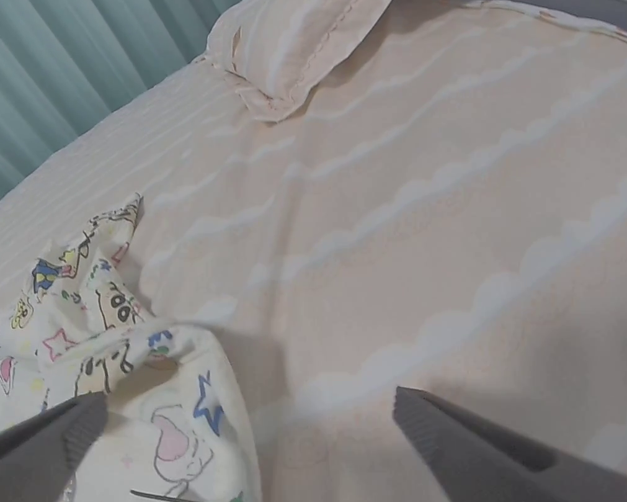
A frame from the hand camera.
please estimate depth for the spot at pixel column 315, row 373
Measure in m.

Close to 0.138 meters.

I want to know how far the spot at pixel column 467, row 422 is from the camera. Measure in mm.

That's 73 millimeters.

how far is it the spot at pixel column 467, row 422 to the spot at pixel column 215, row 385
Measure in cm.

I'd say 8.6 centimeters.

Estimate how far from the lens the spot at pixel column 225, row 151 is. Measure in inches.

The depth is 12.1 inches.

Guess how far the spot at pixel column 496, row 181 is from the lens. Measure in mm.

Its depth is about 174 millimeters.

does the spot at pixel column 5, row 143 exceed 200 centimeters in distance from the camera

No.

